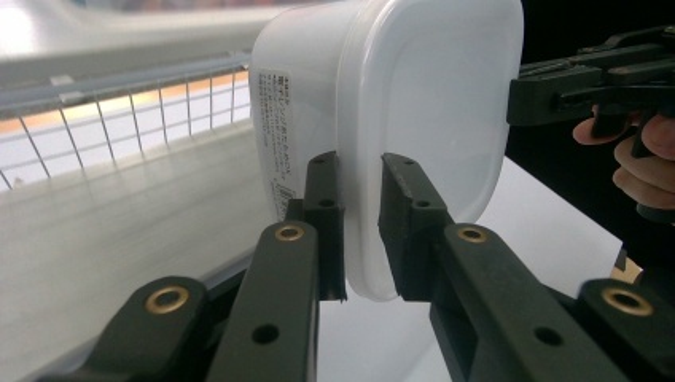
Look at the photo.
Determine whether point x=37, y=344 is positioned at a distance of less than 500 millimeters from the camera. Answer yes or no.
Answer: Yes.
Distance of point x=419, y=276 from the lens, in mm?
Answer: Looks like 87 millimeters.
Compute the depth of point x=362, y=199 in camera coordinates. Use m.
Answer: 0.115 meters from the camera.
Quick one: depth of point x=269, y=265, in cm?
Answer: It's 6.6 centimeters away.
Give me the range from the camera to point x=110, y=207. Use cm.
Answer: 28.7 centimeters, roughly.
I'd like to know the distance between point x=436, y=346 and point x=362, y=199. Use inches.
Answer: That's roughly 9.3 inches.
